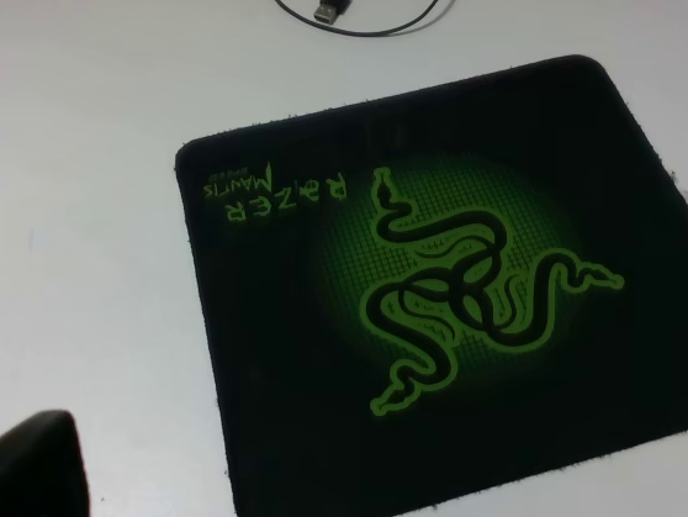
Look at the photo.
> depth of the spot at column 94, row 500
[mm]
94 millimeters
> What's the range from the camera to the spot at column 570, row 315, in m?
0.388 meters
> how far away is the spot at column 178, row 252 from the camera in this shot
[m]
0.424 meters
